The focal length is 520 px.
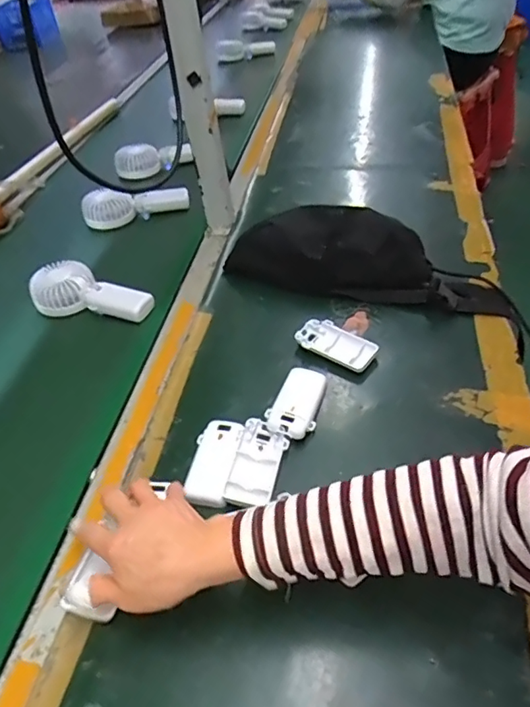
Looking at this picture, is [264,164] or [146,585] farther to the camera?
[264,164]

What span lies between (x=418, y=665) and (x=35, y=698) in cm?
28.1

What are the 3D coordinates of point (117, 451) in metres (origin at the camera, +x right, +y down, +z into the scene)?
(-0.152, 0.101, 0.539)

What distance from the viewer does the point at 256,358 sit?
0.633m

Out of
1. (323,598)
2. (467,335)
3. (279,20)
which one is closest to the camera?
(323,598)

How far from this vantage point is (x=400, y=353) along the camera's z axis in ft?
2.024

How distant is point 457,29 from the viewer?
235.0 cm

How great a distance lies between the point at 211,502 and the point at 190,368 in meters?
0.196

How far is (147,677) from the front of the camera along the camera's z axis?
0.387m

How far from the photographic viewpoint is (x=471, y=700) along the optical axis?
364mm

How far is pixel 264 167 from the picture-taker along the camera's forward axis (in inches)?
42.16

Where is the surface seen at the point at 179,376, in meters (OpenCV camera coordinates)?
(-0.101, 0.027, 0.619)

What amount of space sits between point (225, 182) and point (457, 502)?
0.641 m

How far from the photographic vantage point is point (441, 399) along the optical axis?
56.6 cm

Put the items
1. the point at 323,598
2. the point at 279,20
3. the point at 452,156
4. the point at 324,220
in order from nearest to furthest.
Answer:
1. the point at 323,598
2. the point at 324,220
3. the point at 452,156
4. the point at 279,20

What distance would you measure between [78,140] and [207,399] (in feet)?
3.453

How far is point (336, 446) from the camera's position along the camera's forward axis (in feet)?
1.764

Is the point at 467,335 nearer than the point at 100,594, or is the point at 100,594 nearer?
the point at 100,594

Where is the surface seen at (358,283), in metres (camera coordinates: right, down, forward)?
(0.125, -0.093, 0.699)

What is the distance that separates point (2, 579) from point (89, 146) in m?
1.207

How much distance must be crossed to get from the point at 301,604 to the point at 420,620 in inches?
3.65

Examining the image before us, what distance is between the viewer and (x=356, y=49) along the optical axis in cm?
215.8

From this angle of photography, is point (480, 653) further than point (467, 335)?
No
